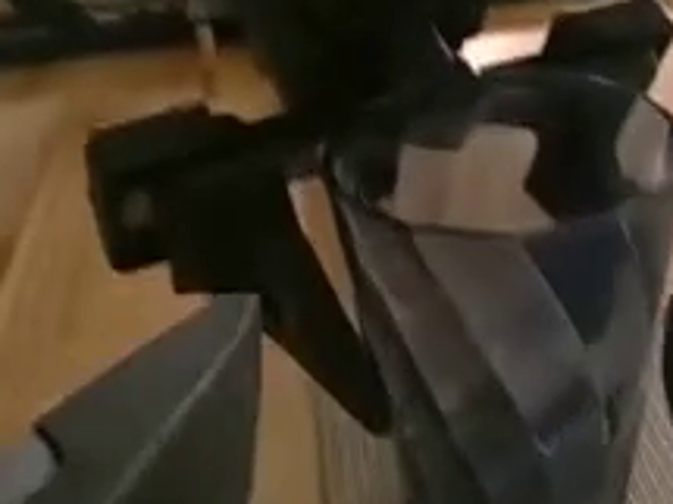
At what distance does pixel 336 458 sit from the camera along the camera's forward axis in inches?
12.73

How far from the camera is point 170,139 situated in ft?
0.89

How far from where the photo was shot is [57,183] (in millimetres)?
524

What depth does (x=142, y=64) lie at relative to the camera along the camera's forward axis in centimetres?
66.9

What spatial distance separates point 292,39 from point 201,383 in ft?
0.73

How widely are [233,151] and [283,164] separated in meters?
0.01

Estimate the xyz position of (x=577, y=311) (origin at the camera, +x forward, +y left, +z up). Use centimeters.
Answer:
(22.1, -5.2, -1.2)

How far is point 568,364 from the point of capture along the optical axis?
9.07 inches

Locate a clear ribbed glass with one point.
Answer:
(521, 345)

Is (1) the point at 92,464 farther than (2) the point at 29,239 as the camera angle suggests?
No

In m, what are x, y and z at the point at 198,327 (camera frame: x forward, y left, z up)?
(0.096, 0.013, -0.007)

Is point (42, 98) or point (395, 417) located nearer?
point (395, 417)

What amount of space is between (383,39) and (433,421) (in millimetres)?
109

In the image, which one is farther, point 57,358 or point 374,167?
point 57,358

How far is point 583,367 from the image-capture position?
0.23 meters

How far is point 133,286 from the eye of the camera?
431 millimetres

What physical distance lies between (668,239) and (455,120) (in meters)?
0.08

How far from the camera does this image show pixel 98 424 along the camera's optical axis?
3.02 inches
